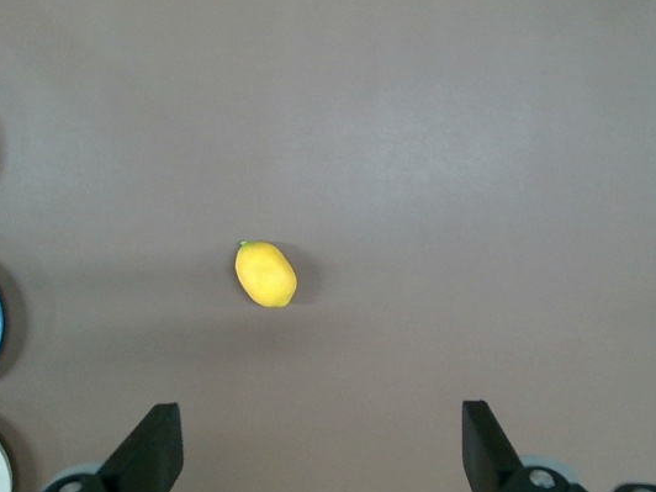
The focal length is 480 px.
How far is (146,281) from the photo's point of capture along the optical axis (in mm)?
625

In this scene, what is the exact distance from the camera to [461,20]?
22.75 inches

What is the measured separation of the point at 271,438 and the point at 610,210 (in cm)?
53.6

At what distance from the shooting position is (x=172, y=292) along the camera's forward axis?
2.052 ft

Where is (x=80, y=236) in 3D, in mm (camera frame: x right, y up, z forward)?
(-314, 13, 621)

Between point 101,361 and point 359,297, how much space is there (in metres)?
0.346

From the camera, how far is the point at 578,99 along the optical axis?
58.3 centimetres

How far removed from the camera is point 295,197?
608 mm

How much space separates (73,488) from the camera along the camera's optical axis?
0.107 metres

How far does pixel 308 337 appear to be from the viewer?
0.626 meters

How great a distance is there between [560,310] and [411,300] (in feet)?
0.651

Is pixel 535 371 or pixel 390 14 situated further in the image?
pixel 535 371

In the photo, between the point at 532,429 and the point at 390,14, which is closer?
the point at 390,14

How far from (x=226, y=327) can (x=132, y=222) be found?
179 mm

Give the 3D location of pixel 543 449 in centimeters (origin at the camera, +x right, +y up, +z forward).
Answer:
(29.1, -27.6, 63.2)

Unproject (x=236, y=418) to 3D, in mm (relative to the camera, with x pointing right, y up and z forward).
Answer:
(-121, -228, 640)

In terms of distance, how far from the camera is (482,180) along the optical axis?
1.962 feet

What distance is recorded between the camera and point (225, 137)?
0.603m

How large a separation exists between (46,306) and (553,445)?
694mm

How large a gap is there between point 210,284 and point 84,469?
0.302 meters

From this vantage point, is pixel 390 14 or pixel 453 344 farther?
pixel 453 344
